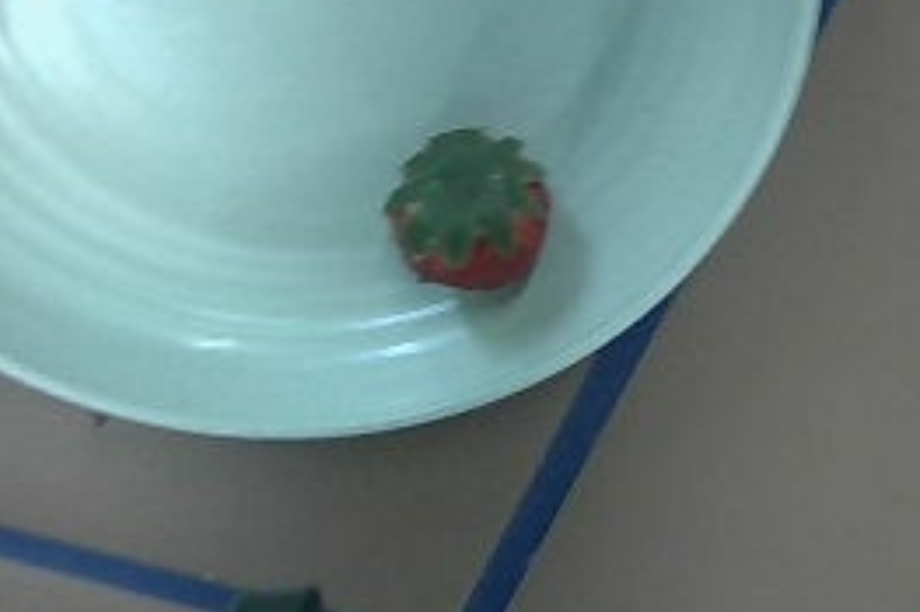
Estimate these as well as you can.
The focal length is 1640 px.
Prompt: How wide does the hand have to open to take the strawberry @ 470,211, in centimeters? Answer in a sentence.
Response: The strawberry @ 470,211 is approximately 3.1 centimeters in width.

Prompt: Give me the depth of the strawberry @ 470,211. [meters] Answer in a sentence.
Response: The camera is separated from the strawberry @ 470,211 by 0.309 meters.

